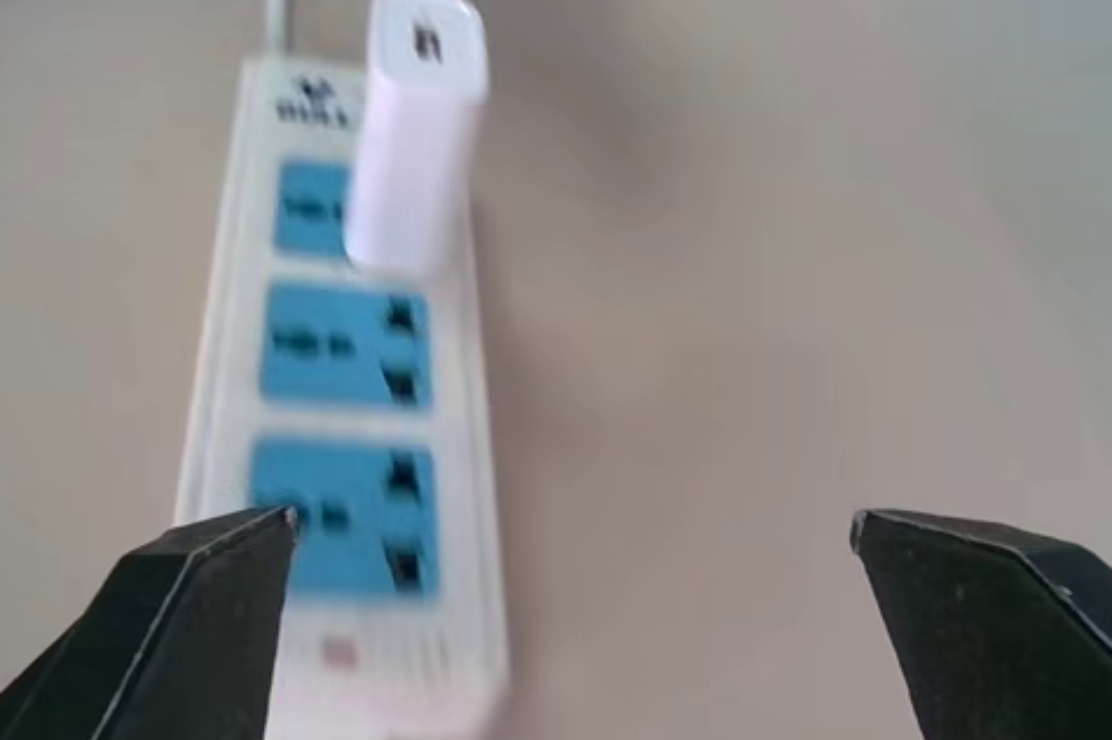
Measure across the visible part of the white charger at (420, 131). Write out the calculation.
Physical span ≈ 2.4 cm
Edges: (363, 124), (475, 138)
Apparent span = √((475 - 363)² + (138 - 124)²) = 113 px
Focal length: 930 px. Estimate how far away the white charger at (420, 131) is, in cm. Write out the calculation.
Distance from the camera = focal length · physical span / apparent span = 930 · 2.4 / 113 = 19.8 cm
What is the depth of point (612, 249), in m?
0.286
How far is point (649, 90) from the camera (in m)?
0.340
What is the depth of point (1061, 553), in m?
0.075
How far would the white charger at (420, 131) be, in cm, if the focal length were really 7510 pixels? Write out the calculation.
Distance from the camera = focal length · physical span / apparent span = 7510 · 2.4 / 113 = 159.5 cm
